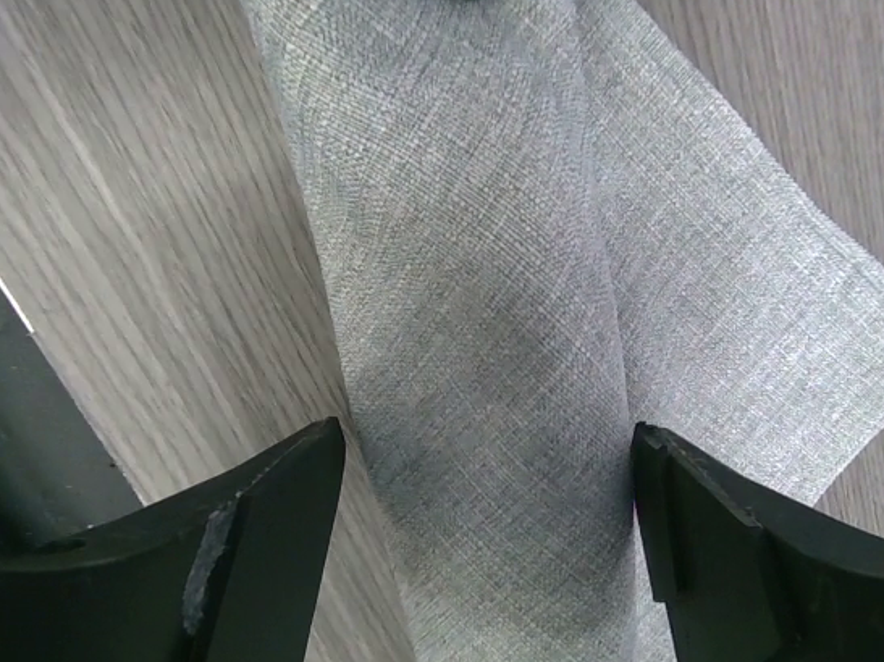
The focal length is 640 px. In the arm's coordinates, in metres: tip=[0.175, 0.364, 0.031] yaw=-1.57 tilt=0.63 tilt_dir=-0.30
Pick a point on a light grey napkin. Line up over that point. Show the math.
Light grey napkin: pixel (568, 252)
Going straight down, the gripper lands at: (488, 442)
Gap right in the image ≈ 0.013 m
Gap up in the image ≈ 0.045 m
Image right, in the arm's axes = (cos(yaw), sin(yaw)) = (cos(-1.57), sin(-1.57)) = (0.001, -1.000)
Image up, in the arm's axes = (-sin(yaw), cos(yaw)) = (1.000, 0.001)
Move = gap right × image right + gap up × image up = 0.013 × (0.001, -1.000) + 0.045 × (1.000, 0.001) = (0.045, -0.013) m
Target = tip + move = (0.175, 0.364) + (0.045, -0.013) = (0.220, 0.351) m
Distance to move = √(0.045² + (-0.013)²) = 0.047 m
Already lined up (within 0.02 m)? 0.047 ≥ 0.02, so no
